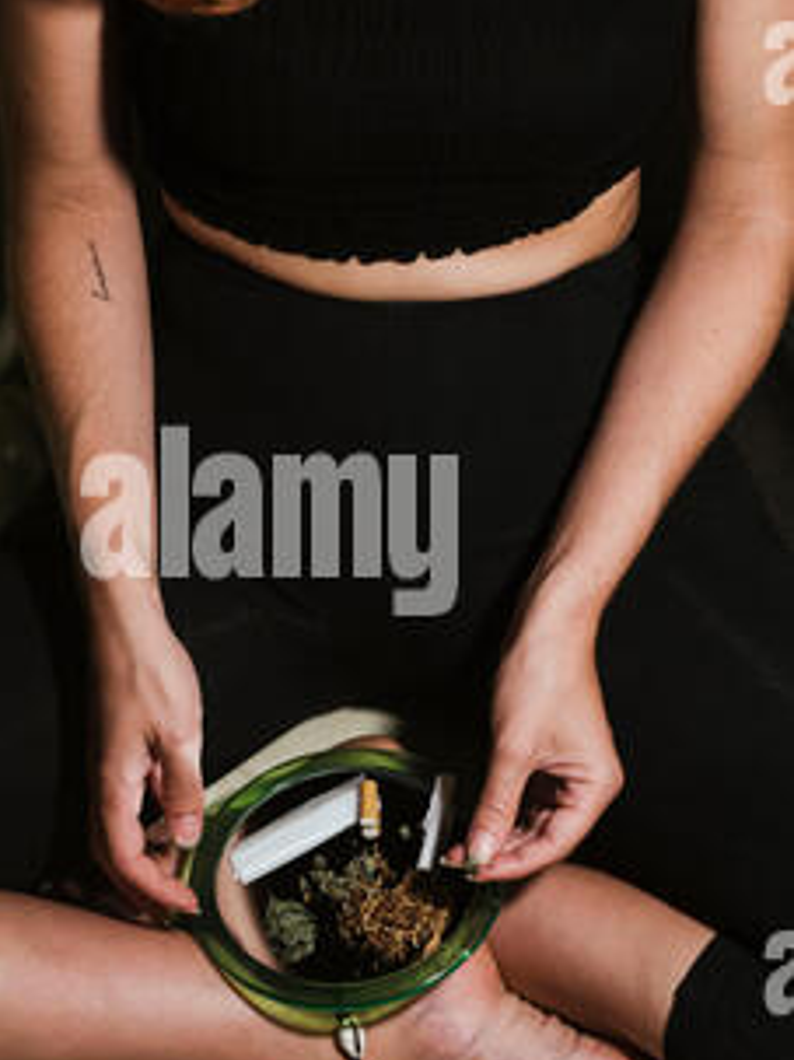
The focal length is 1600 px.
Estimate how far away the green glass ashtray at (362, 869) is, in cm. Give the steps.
Opposite edges: (188, 931), (452, 798)
Real span ≈ 17.6 cm
Apparent span = √((452 − 188)² + (931 − 798)²) = 296 px
Depth = focal length × real span ÷ apparent span = 1600 × 17.6 ÷ 296 = 95.1 cm
